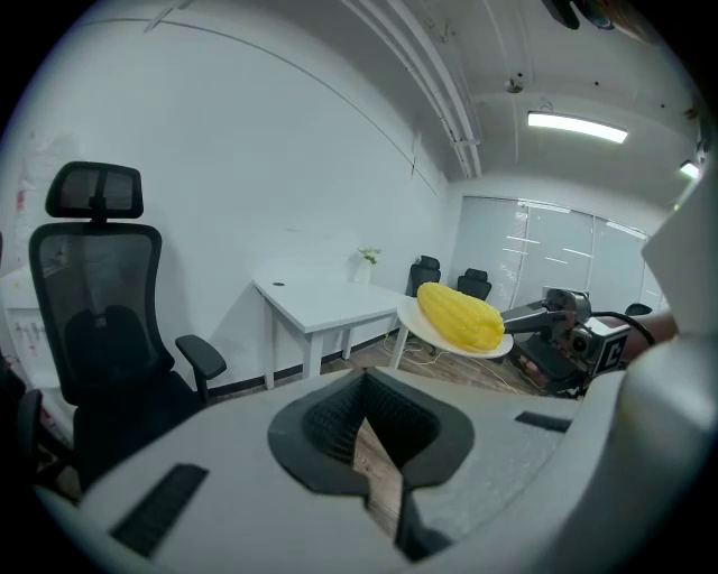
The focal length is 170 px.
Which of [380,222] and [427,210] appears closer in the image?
[380,222]

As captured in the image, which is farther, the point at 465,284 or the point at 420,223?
the point at 465,284

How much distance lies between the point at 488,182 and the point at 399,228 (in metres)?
2.172

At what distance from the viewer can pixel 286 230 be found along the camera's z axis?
3.188 feet

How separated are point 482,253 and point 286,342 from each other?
121.14 inches

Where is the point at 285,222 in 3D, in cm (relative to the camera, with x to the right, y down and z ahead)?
(-46.7, -39.1, 95.5)

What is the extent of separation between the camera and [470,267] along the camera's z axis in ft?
8.631

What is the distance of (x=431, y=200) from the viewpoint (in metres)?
2.305

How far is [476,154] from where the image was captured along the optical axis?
182.2cm

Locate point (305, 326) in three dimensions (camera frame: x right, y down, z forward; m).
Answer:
(-0.168, 0.123, 0.487)

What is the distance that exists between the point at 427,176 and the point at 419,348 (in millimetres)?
2431

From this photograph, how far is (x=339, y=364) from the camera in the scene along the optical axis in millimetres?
1558

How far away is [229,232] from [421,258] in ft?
7.593

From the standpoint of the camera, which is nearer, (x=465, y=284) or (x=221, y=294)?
(x=221, y=294)

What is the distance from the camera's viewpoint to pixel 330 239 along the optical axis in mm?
1230

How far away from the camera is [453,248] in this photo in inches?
110.85

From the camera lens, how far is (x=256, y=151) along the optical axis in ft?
2.289

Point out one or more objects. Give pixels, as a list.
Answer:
- ceiling strip light (578, 127)
